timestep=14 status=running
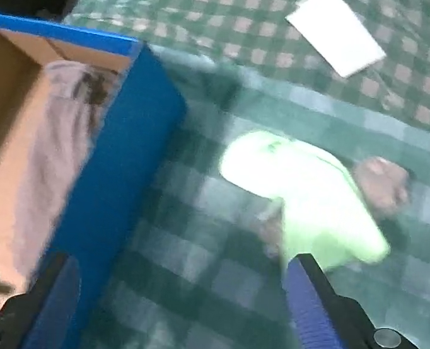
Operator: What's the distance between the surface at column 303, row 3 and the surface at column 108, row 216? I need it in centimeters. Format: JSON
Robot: {"answer_cm": 64.8}
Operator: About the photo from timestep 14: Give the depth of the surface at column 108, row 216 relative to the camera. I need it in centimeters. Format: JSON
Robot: {"answer_cm": 28.9}
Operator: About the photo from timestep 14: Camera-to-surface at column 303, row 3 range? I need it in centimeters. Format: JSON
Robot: {"answer_cm": 73.6}
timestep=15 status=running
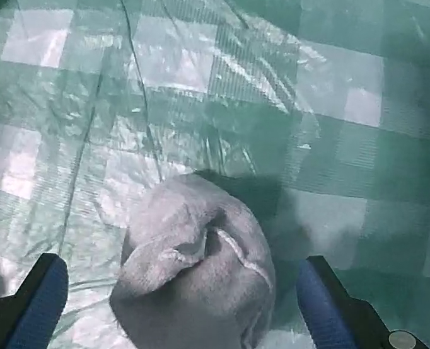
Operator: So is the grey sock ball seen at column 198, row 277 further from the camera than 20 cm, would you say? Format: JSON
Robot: {"answer": false}
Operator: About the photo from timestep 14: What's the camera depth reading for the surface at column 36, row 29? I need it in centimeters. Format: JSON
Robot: {"answer_cm": 30.0}
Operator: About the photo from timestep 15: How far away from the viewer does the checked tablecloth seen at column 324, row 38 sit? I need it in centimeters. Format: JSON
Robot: {"answer_cm": 14.7}
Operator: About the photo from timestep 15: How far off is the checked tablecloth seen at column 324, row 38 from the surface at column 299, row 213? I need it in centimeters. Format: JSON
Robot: {"answer_cm": 7.0}
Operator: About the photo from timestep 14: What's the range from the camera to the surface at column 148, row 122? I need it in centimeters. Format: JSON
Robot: {"answer_cm": 29.9}
